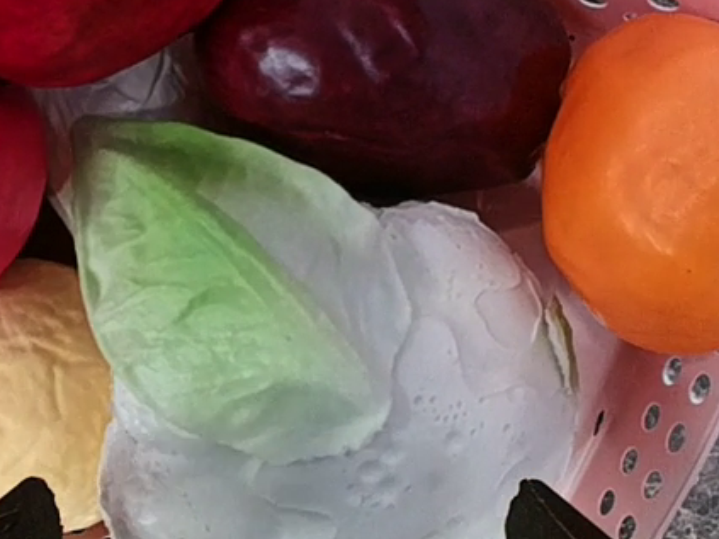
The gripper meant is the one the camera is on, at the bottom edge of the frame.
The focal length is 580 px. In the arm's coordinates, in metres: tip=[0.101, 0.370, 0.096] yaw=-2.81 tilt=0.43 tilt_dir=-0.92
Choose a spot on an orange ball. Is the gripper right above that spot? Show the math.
Orange ball: at (680, 155)
Going straight down, the gripper lands at: (284, 519)
Offset right in the image ~ 0.069 m
Offset up in the image ~ 0.063 m
Image right, in the arm's axes = (cos(yaw), sin(yaw)) = (cos(-2.81), sin(-2.81)) = (-0.946, -0.326)
Image up, in the arm's axes = (-sin(yaw), cos(yaw)) = (0.326, -0.946)
Move = offset right * image right + offset up * image up = 0.069 * (-0.946, -0.326) + 0.063 * (0.326, -0.946) = (-0.045, -0.082) m
Goal = tip + move = (0.101, 0.370) + (-0.045, -0.082) = (0.056, 0.288) m
Distance to move = sqrt((-0.045)**2 + (-0.082)**2) = 0.094 m
Lined up (within 0.02 m)? 0.094 >= 0.02, so no
